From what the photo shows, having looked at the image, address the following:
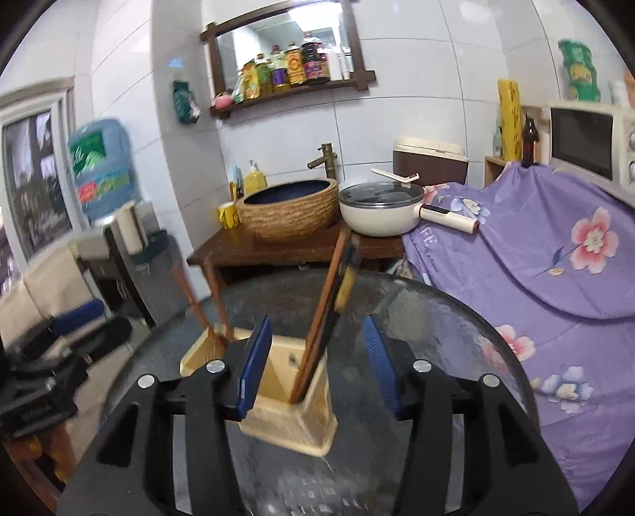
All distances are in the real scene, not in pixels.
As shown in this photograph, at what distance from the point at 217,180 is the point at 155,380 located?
1182 mm

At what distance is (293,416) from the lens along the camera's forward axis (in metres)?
0.164

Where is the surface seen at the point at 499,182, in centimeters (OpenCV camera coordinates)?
(69.4, -28.0, 70.9)

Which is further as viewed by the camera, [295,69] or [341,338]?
[295,69]

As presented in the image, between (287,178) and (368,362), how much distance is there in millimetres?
969

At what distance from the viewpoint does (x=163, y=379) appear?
0.364 meters

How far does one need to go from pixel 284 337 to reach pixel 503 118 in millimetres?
1124

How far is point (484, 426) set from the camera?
0.045 m

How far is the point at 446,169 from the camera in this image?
0.752 m

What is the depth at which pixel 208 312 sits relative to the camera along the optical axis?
1.788 feet

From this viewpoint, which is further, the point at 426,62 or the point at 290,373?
the point at 426,62

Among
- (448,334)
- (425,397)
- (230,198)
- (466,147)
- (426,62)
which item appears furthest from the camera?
(230,198)

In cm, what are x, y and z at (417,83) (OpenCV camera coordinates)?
(43.9, -75.5, 80.0)

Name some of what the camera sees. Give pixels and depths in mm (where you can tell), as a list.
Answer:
- dark chopsticks [330,314]: 197 mm
- holder [290,401]

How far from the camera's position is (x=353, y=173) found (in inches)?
41.96

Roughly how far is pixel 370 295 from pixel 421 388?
1.508ft

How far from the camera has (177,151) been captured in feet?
2.636

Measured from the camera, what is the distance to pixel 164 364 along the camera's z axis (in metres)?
0.397
